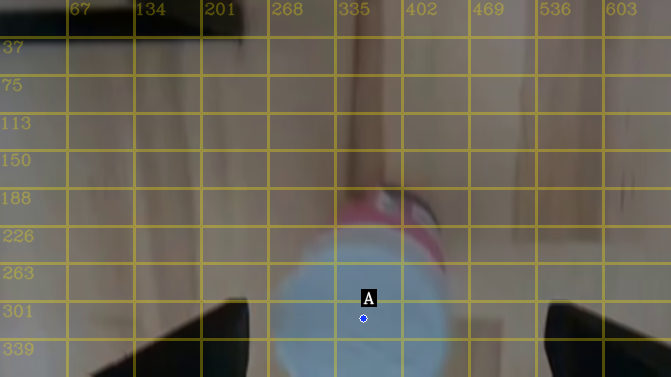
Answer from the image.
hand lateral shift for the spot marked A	Left by 0.4 inches
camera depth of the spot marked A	4.1 inches
